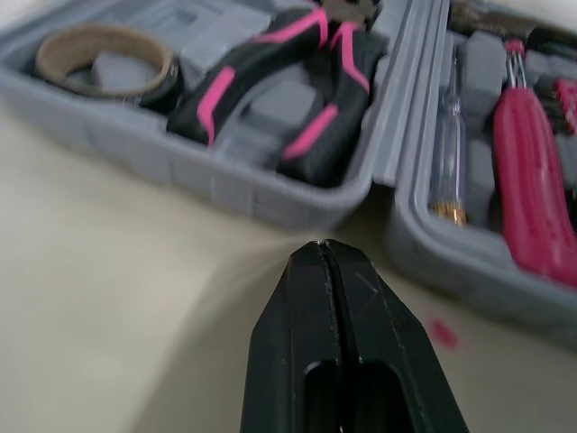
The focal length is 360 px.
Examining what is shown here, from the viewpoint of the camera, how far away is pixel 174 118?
9.9cm

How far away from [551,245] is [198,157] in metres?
0.095

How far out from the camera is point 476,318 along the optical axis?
9.7 cm

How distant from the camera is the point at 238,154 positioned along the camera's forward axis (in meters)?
0.112

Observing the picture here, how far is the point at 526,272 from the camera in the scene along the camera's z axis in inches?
3.59

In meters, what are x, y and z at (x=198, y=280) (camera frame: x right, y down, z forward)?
(-0.024, 0.016, 0.091)

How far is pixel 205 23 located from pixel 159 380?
0.147 meters

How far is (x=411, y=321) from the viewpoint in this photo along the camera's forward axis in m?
0.065

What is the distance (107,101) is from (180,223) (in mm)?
40

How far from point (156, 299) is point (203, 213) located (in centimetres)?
2.8

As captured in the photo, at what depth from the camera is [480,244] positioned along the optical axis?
8.8 cm

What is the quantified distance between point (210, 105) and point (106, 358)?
0.233ft

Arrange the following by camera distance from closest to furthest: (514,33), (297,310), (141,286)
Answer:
(297,310), (141,286), (514,33)

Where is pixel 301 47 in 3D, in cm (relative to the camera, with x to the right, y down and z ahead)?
(0.4, -6.9, 14.3)

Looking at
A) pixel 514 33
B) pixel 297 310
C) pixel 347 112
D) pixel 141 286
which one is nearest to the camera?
pixel 297 310

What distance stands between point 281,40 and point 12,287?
0.116m

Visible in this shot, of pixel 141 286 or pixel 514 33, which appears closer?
pixel 141 286

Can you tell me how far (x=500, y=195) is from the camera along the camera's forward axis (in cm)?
11.7

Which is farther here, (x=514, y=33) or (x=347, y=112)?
(x=514, y=33)

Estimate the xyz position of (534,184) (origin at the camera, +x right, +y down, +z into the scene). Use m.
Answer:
(0.077, -0.010, 0.111)

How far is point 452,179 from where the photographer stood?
0.109 metres

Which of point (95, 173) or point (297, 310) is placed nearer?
point (297, 310)

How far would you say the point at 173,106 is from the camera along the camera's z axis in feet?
0.372
